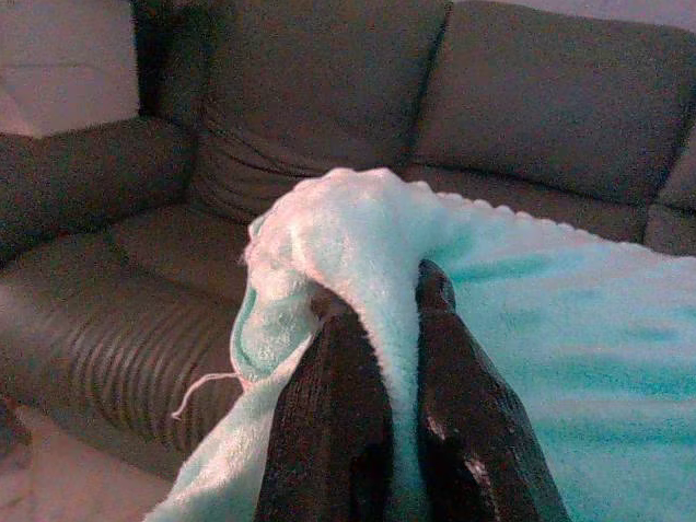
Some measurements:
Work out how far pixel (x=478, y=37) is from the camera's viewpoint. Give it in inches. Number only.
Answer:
36.3
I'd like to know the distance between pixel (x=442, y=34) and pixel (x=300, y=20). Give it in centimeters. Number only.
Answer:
30.4
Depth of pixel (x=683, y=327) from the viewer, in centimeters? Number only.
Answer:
11.5
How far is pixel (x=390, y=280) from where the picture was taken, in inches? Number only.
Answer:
3.0
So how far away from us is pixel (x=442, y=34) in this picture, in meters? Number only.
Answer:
0.939
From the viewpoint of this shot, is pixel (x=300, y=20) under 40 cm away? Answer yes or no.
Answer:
no
